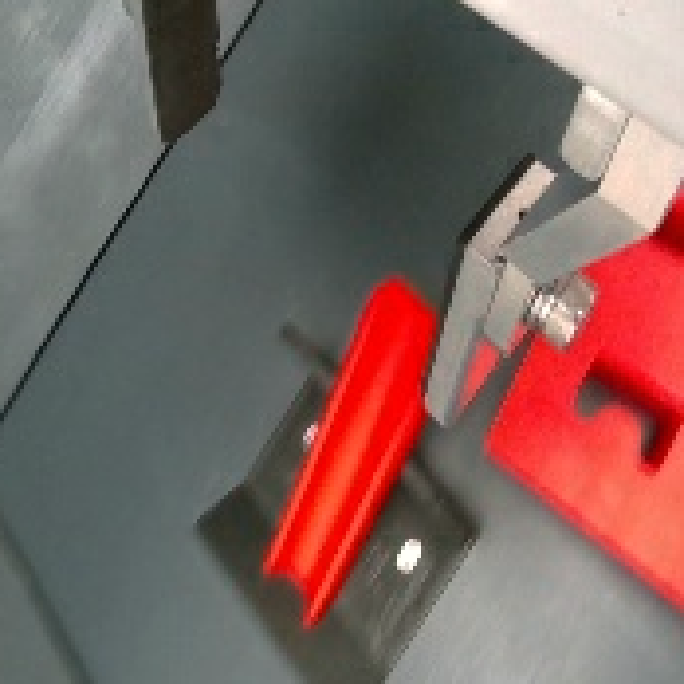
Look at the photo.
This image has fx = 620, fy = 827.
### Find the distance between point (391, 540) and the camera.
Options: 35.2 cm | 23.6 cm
35.2 cm

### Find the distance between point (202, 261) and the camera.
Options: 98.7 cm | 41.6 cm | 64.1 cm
41.6 cm

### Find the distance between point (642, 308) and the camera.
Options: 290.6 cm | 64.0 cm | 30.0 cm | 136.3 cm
30.0 cm

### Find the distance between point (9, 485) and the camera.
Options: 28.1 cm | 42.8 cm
42.8 cm

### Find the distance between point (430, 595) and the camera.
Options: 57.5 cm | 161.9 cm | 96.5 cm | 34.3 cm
34.3 cm

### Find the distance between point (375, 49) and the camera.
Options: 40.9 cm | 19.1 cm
40.9 cm

